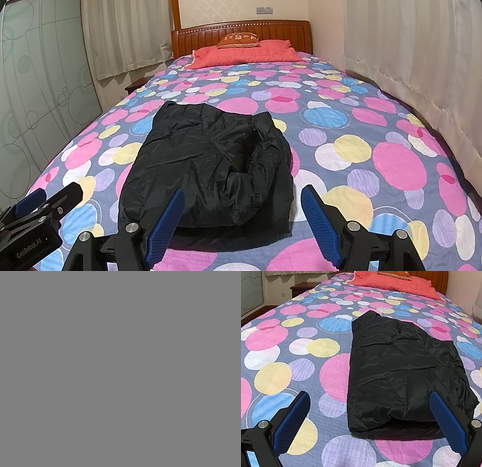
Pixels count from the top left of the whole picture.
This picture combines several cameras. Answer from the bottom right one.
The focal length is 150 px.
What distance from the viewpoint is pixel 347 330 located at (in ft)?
1.768

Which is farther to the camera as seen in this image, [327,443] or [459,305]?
[459,305]

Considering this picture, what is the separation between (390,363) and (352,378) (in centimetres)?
7.6

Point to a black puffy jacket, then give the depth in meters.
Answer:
(404, 374), 0.248 meters

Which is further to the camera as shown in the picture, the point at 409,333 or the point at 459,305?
the point at 459,305

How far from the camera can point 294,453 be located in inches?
8.10

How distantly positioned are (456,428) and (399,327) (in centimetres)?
33.3

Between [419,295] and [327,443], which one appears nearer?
[327,443]

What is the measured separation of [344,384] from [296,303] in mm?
651

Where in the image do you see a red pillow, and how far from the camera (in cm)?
(394, 283), 127.0 cm

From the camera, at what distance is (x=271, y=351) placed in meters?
0.392

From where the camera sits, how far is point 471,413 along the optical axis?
0.257 m

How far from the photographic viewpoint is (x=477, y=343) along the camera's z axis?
58.0 cm

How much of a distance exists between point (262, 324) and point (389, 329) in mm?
518

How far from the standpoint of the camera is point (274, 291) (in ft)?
6.136

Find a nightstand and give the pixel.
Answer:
(303, 288)

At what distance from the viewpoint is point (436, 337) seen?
585 mm

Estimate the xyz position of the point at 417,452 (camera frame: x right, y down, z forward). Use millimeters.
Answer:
(98, 154, 227)

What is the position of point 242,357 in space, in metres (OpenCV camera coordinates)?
(-0.364, -0.022, 0.348)

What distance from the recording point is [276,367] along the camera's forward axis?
0.347m
